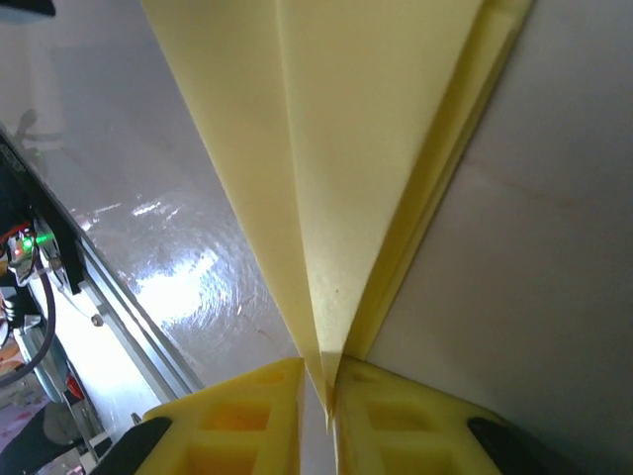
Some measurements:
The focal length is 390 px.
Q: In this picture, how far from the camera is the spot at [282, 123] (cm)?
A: Close to 7.7 cm.
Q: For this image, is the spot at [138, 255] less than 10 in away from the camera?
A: Yes.
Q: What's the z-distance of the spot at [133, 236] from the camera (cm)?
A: Roughly 16.7 cm.
